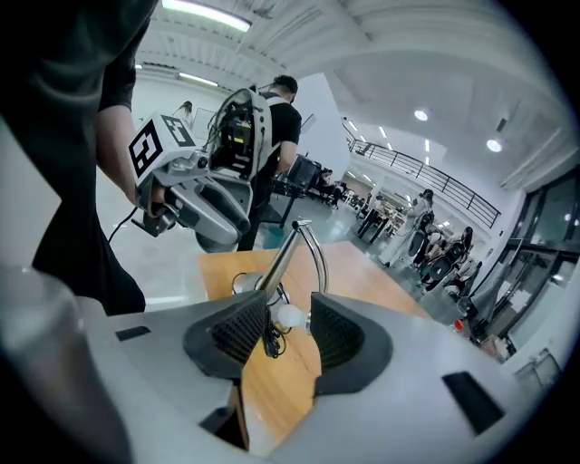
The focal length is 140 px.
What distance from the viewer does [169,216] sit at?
15.7cm

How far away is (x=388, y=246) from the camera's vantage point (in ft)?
7.089

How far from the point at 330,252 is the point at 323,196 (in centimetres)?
404.1

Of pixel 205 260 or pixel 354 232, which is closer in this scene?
pixel 205 260

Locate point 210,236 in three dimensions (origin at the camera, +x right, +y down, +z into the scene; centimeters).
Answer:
(-9.7, 0.9, 15.5)

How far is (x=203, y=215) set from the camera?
145 mm

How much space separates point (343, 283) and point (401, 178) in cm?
593.2

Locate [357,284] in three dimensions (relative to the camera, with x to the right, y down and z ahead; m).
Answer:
(0.329, 0.266, 0.594)

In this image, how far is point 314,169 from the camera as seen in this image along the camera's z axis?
11.946 ft

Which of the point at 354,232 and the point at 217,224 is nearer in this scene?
the point at 217,224

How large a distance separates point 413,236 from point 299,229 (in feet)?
8.255

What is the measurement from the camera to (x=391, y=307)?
0.517 m

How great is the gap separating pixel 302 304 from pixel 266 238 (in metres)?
1.391

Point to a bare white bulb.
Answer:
(288, 315)

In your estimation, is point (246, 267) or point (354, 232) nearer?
point (246, 267)

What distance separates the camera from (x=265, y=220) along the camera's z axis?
5.674ft

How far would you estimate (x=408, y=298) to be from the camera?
0.633m

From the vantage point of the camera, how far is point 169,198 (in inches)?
5.41
